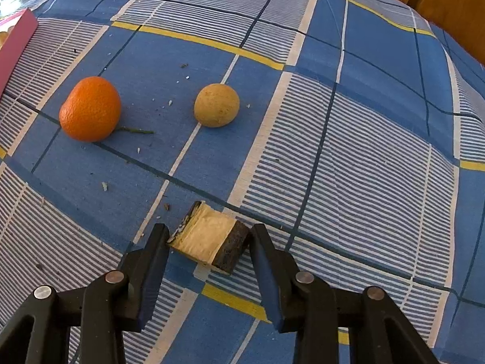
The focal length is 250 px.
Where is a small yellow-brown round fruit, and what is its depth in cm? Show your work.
Position in the image: (217, 103)
Opposite edges: (195, 100), (238, 111)
Span in pixels = √((238 − 195)² + (111 − 100)²) = 44 px
Physical span ≈ 2.6 cm
Depth = focal length × physical span ÷ span in pixels = 250 × 2.6 ÷ 44 = 14.8 cm
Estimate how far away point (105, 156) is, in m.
0.148
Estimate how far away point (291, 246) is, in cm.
12.2
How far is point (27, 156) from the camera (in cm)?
15.0
